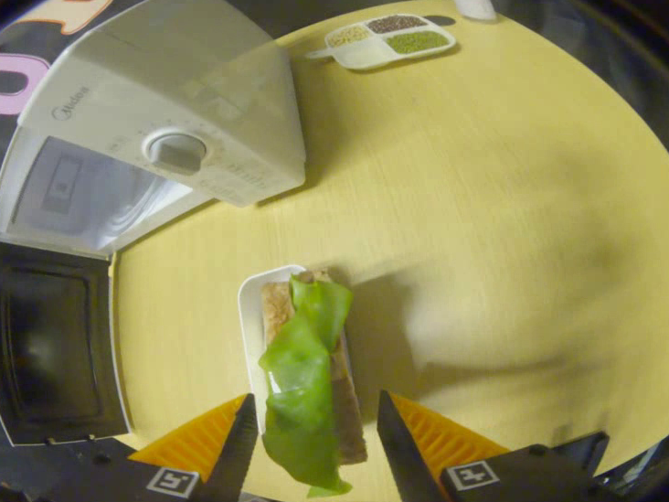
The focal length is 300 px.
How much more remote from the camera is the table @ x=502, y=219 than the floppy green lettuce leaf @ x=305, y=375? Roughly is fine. 84 mm.
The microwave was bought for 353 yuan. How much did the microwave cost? 353 yuan
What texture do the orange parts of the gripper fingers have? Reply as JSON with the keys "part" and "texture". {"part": "orange gripper fingers", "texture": "ridged"}
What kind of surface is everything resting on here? Everything is resting on a pale yellow, wood-look tabletop with a curved edge.
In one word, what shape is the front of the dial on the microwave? Round
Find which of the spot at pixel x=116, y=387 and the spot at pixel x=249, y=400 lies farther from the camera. The spot at pixel x=116, y=387.
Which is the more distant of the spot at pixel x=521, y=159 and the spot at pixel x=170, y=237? The spot at pixel x=170, y=237.
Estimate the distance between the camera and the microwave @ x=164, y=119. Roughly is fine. 143 mm.
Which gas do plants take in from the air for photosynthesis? Carbon dioxide
